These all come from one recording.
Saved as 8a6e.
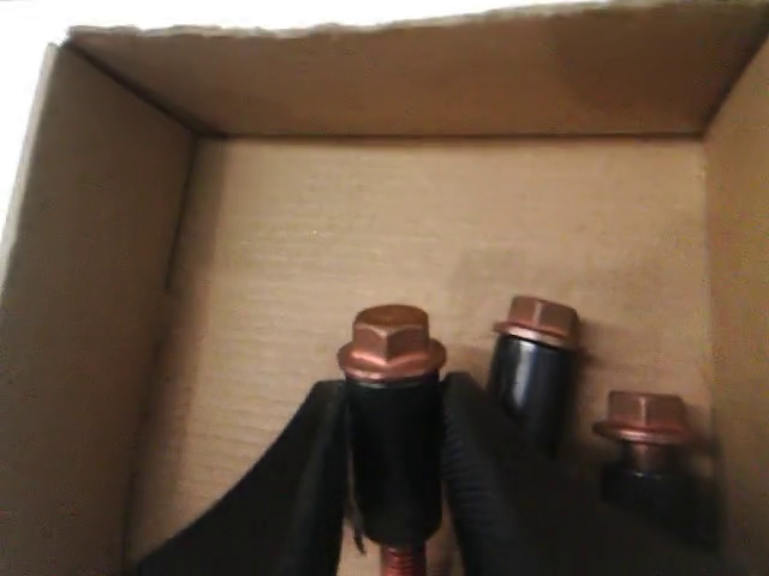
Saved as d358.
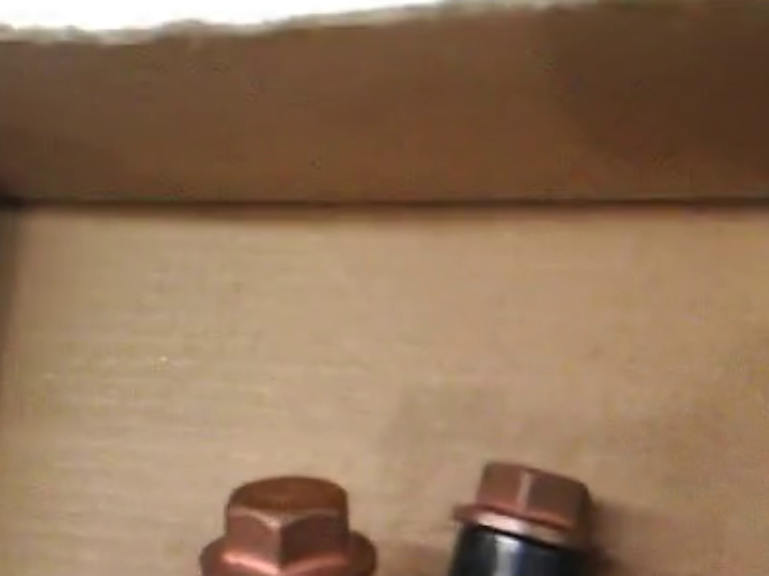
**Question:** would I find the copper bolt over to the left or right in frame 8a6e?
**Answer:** Right

